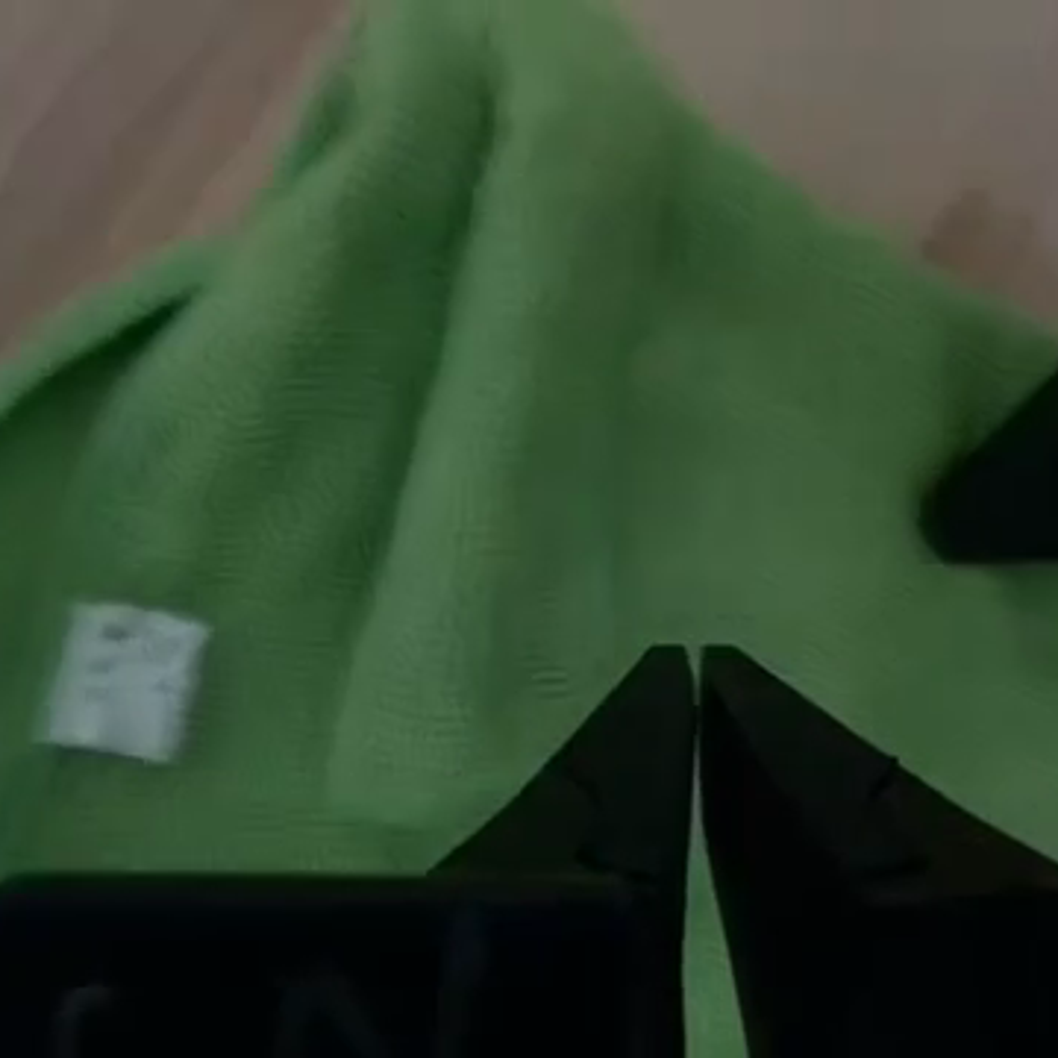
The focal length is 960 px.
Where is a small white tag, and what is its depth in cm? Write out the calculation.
Location: (133, 648)
Opposite edges: (109, 751), (142, 610)
Apparent size = sqrt((142 - 109)^2 + (751 - 610)^2) = 145 px
True size ≈ 2.3 cm
Depth = focal length * true size / apparent size = 960 * 2.3 / 145 = 15.2 cm
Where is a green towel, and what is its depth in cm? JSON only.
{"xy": [512, 424], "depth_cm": 15.2}
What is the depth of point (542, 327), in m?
0.153
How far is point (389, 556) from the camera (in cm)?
15.7
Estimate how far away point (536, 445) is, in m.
0.155
